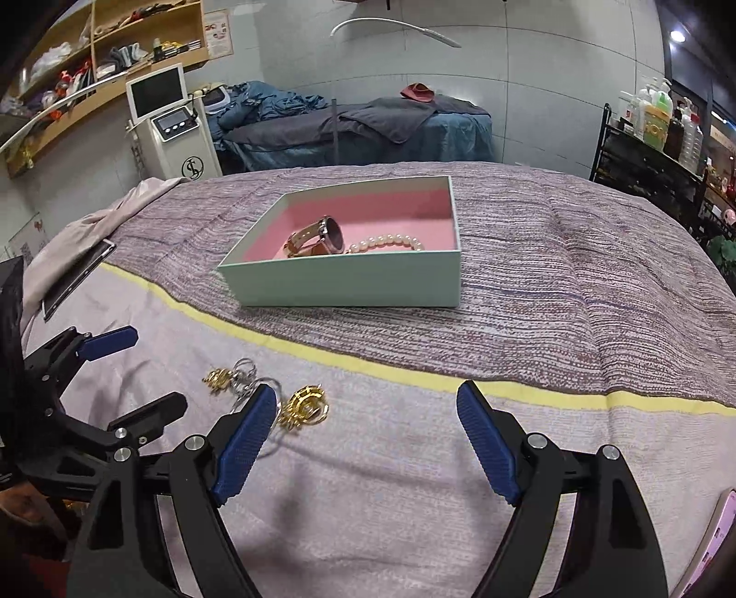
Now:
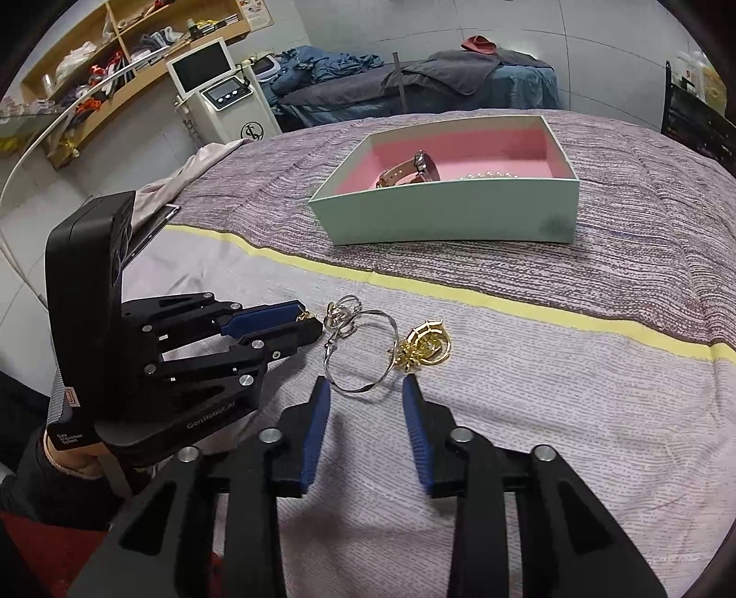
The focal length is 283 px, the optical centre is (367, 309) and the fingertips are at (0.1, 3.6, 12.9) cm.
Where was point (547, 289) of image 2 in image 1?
[424, 354]
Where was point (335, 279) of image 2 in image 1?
[238, 340]
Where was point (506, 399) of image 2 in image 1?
[373, 457]
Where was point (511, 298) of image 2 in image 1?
[388, 363]
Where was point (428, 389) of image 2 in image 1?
[306, 446]
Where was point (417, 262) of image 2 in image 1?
[309, 328]
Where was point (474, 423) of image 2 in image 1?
[345, 477]
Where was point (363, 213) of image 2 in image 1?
[265, 281]
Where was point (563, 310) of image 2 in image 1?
[438, 374]
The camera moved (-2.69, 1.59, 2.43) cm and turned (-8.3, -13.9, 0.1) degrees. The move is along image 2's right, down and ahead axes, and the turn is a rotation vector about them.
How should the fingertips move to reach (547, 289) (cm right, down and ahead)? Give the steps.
Same point in image 1: (424, 354)
Lens distortion: too large to triangulate
Depth ≈ 14.0 cm
Right of the camera ≈ 10.5 cm
Down from the camera ≈ -1.2 cm
From the fingertips = (right, down, depth) - fingertips = (10.5, -1.2, 14.0) - (0.1, 3.6, 12.9) = (10.4, -4.8, 1.1) cm
Would closing now pinch that exact spot? no
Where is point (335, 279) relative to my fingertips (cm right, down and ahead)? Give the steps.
Same point in image 1: (238, 340)
Lens distortion: too large to triangulate
Depth ≈ 21.3 cm
Right of the camera = (x - centre x) * depth / focal length = (335 - 367) * 21.3 / 283 = -2.4 cm
Down from the camera = (y - centre y) * depth / focal length = (279 - 309) * 21.3 / 283 = -2.3 cm
From the fingertips = (right, down, depth) - fingertips = (-2.4, -2.3, 21.3) - (0.1, 3.6, 12.9) = (-2.5, -5.9, 8.4) cm
Would closing now pinch that exact spot? no
